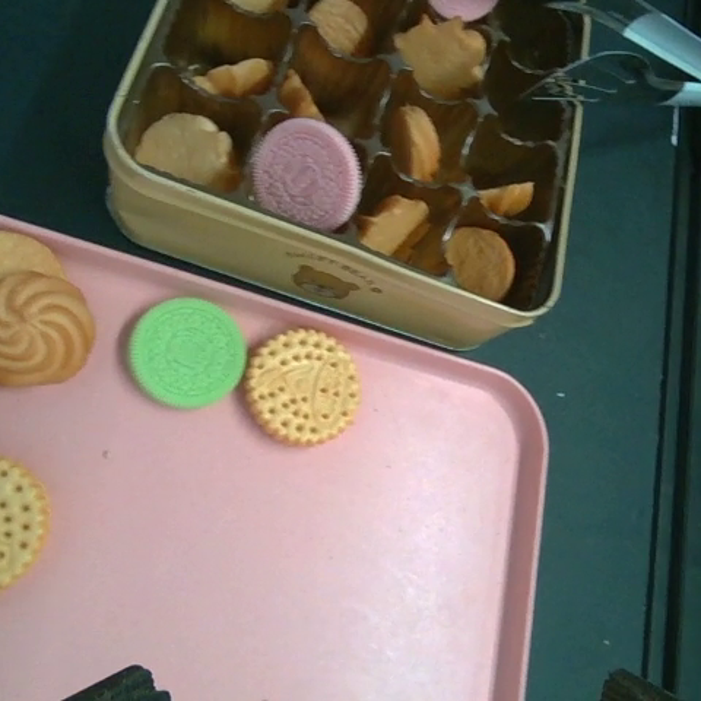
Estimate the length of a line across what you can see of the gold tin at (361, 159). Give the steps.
Actual span ≈ 18.9 cm
Endpoints: (105, 128), (573, 185)
Span in the image = sqrt((573 - 105)^2 + (185 - 128)^2) = 471 px
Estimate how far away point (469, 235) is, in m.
0.283
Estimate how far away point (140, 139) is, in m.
0.236
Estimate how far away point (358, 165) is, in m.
0.250
